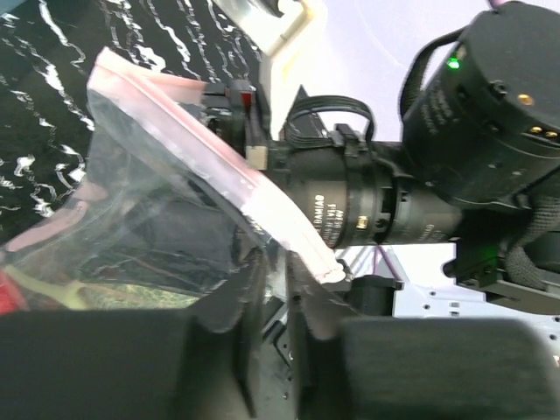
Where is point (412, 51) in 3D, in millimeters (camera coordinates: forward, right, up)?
(550, 213, 263)

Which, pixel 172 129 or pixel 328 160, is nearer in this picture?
pixel 172 129

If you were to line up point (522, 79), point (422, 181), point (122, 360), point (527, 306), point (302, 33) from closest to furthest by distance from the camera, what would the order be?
point (122, 360)
point (522, 79)
point (302, 33)
point (422, 181)
point (527, 306)

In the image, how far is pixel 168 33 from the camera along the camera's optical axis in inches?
18.37

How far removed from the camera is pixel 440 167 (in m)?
0.136

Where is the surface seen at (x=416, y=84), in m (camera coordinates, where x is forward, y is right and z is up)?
(0.162, 0.065, 0.062)

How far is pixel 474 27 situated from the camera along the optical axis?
4.29 inches

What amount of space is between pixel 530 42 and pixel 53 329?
14.3 cm

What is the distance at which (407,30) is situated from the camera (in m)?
0.537

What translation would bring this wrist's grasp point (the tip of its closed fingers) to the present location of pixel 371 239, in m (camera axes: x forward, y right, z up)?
(0.024, 0.047, 0.006)

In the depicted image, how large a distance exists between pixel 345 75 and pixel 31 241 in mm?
548

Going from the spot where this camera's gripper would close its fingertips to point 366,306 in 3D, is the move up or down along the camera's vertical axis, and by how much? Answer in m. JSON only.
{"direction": "down", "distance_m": 0.099}

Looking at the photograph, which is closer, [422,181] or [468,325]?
[468,325]

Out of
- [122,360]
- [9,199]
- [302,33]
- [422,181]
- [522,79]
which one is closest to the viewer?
[122,360]

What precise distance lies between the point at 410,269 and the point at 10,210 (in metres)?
0.685

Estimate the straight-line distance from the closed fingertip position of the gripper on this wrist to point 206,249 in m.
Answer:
0.046

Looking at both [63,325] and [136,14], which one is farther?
[136,14]

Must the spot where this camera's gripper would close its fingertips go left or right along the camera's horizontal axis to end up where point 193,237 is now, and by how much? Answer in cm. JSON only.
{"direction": "left", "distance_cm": 4.3}

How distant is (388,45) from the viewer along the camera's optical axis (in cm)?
56.3

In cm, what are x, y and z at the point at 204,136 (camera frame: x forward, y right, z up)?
(13.1, -3.0, 3.0)

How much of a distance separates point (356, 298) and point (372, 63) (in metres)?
0.406

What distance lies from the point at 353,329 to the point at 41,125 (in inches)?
16.16

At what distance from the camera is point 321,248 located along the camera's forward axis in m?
0.149

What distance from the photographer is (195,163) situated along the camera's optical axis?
133 mm

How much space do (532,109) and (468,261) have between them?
0.106 metres

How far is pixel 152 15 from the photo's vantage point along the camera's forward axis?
45.6cm

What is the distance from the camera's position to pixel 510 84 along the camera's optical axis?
0.100 metres
